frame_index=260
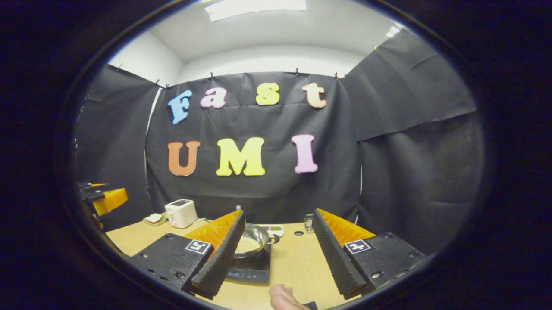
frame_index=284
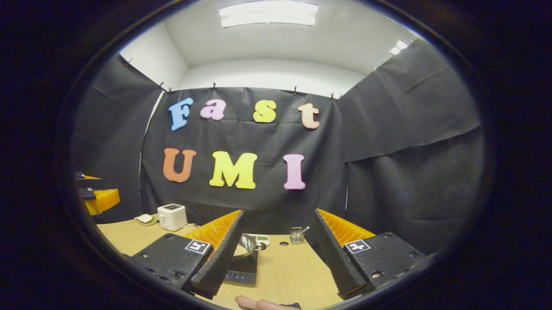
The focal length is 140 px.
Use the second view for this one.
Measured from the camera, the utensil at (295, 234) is 0.675 metres away.
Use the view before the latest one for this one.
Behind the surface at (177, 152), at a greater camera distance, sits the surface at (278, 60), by 0.305 metres.
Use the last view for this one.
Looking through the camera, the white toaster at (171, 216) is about 0.580 metres away.
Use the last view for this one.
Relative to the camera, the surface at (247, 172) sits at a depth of 1.051 metres.
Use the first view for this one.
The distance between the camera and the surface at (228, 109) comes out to 1.047 metres.
